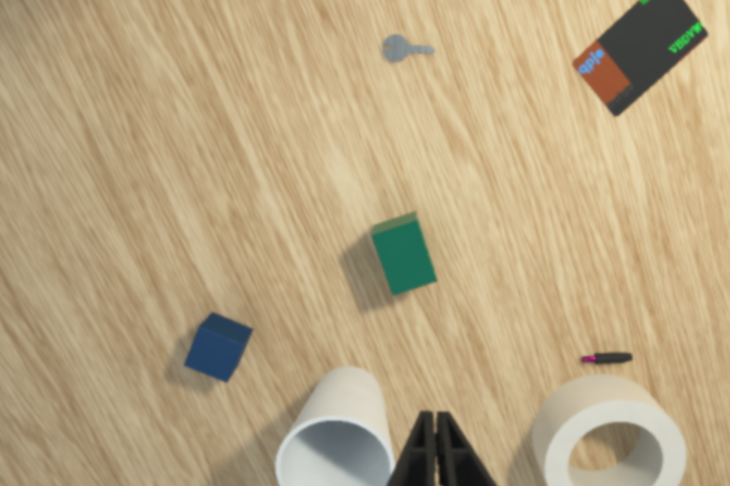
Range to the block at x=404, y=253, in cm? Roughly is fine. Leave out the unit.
43
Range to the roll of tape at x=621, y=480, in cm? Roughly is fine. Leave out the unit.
51
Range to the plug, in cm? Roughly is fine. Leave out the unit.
49
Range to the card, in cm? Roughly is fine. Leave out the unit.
43
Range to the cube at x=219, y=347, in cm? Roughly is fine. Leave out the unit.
46
